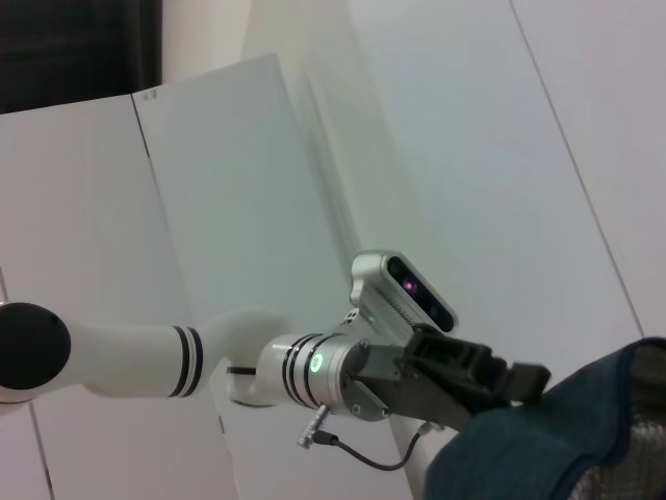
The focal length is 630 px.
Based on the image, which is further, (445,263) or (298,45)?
(298,45)

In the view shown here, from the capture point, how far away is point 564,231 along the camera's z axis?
724mm

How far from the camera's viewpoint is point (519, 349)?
857mm

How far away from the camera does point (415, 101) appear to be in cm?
95.1

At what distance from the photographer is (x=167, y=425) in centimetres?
142.6

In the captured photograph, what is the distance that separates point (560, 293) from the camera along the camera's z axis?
0.76m

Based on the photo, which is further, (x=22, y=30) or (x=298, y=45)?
(x=22, y=30)

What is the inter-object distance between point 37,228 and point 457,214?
0.99 m

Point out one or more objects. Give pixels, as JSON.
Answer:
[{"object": "blue bag", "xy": [562, 439]}]

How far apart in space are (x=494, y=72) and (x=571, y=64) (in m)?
0.13

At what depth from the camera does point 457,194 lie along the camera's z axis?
0.91 meters

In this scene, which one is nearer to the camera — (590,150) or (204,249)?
(590,150)

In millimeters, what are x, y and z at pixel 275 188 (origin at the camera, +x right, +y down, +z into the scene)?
(-150, -148, 1457)

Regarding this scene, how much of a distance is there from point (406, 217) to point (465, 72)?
31.1cm

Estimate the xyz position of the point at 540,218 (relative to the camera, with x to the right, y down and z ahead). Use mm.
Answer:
(239, -40, 754)

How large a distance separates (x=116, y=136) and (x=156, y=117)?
105 millimetres

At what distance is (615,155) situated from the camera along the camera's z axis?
0.63 metres

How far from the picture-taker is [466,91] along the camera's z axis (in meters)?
0.83
